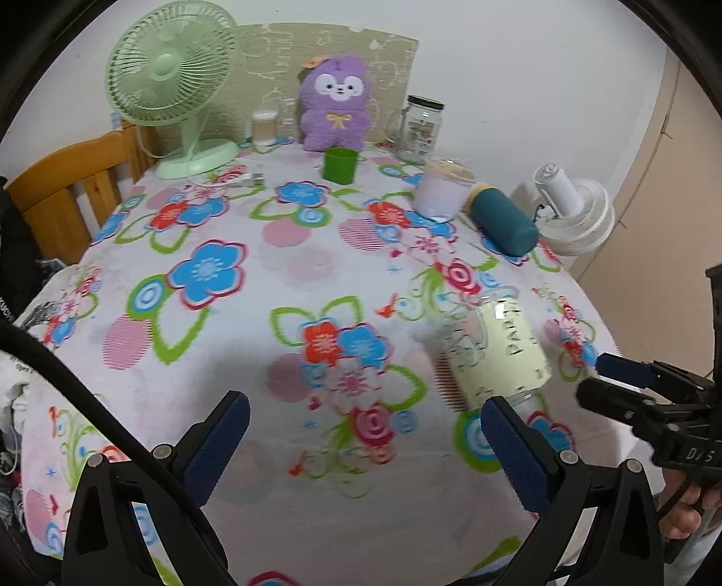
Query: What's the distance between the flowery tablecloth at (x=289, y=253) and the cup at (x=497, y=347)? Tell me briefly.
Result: It's about 20.8 centimeters.
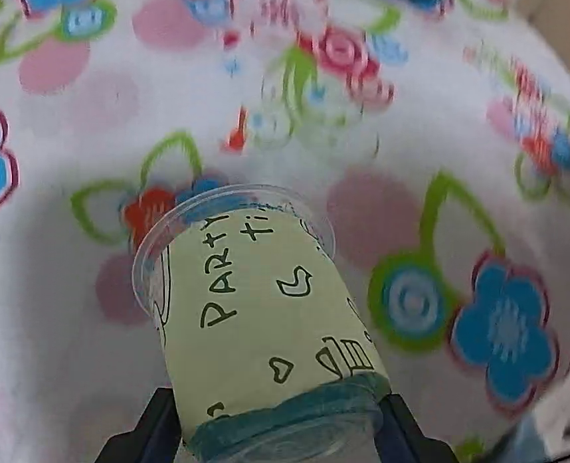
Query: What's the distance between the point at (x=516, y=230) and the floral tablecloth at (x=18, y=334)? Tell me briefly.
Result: It's about 29.9 centimeters.
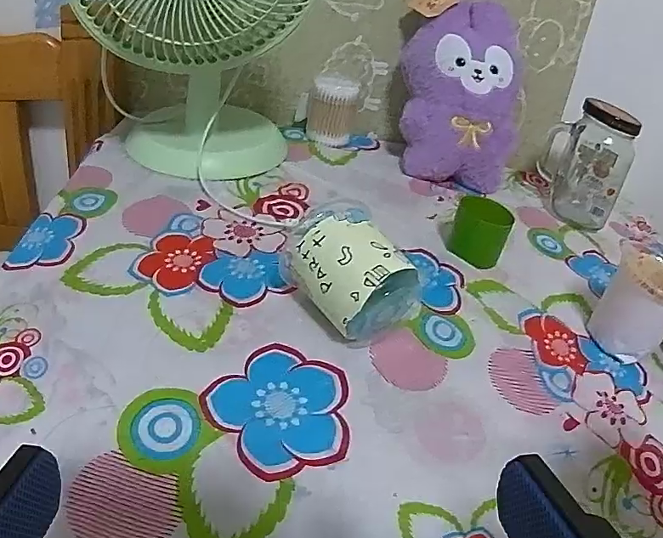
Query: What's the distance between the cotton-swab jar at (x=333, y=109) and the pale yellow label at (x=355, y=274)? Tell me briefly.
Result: It's about 32.9 centimeters.
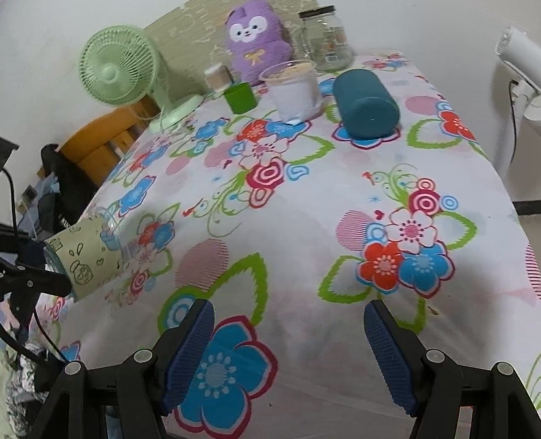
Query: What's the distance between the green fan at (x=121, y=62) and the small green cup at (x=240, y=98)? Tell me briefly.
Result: It's about 30.6 centimeters.
